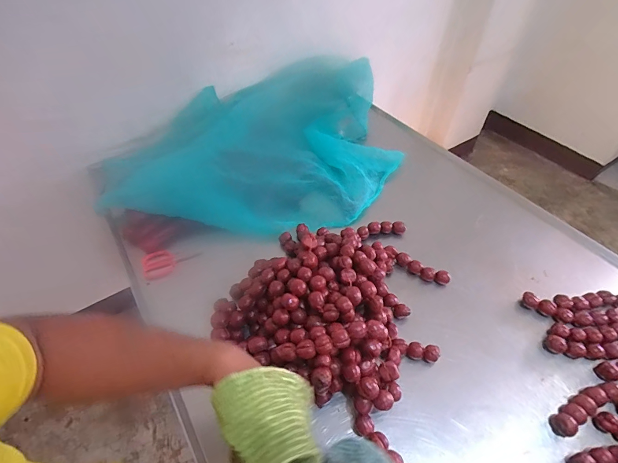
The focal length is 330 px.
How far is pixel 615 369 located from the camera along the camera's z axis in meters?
0.674

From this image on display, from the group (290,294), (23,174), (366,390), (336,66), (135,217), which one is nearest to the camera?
(366,390)

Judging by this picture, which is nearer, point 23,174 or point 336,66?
point 23,174

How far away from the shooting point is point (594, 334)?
718 mm

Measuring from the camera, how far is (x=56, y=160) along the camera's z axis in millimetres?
1002

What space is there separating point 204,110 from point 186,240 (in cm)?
47.2

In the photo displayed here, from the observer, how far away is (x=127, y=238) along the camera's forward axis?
89.0 centimetres

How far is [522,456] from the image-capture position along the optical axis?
1.957ft

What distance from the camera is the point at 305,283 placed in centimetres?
69.4

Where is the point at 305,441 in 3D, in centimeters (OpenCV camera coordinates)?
(-0.3, 21.0, 33.3)

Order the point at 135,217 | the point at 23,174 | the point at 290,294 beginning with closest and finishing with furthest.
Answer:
the point at 290,294, the point at 135,217, the point at 23,174

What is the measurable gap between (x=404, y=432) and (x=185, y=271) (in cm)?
62.5

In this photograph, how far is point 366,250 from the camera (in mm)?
797

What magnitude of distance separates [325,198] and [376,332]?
1.477ft

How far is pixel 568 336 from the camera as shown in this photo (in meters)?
0.716

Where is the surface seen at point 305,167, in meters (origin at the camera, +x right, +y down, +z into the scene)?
(-0.012, -0.195, 1.014)

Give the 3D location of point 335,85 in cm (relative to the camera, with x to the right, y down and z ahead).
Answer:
(9.8, -54.0, 123.2)

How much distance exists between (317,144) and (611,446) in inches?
38.28

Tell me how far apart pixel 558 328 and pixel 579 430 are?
20.0 centimetres

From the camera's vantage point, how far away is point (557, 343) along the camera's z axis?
27.73 inches

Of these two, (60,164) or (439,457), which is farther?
(60,164)

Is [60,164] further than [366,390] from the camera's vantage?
Yes

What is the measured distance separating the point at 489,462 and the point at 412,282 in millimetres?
391
